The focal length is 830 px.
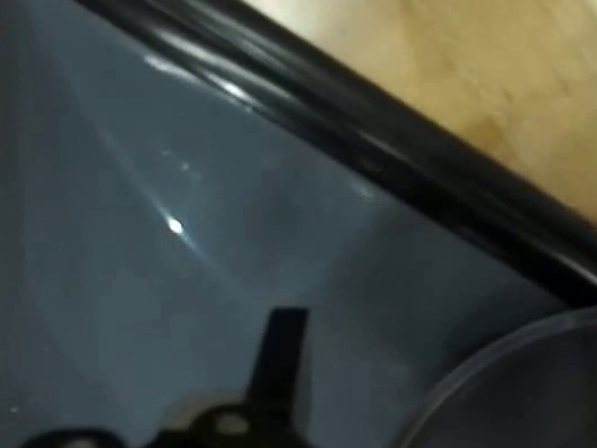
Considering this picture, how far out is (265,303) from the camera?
0.677 feet

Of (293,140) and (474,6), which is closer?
(474,6)

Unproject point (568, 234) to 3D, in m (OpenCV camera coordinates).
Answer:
(0.057, 0.002, 0.171)

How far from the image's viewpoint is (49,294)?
0.716ft

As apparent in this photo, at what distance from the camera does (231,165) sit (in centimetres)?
18.4

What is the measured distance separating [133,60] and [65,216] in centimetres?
4.8

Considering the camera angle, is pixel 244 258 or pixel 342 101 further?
pixel 244 258

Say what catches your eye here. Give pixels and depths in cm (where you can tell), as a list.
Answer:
- white container (580, 444)
- dustpan (118, 216): 20.1 cm

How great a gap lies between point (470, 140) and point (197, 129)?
0.190 ft

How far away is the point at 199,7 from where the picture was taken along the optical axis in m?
0.165

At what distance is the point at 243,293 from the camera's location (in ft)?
0.678

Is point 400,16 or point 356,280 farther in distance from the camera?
point 356,280

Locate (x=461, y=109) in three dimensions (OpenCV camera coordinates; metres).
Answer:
(0.033, -0.023, 0.164)

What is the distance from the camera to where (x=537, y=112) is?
160mm

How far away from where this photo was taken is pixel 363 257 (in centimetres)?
18.9

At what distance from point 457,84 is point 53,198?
9.8 cm

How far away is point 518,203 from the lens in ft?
0.559

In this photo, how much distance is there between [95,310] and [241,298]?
0.133 ft
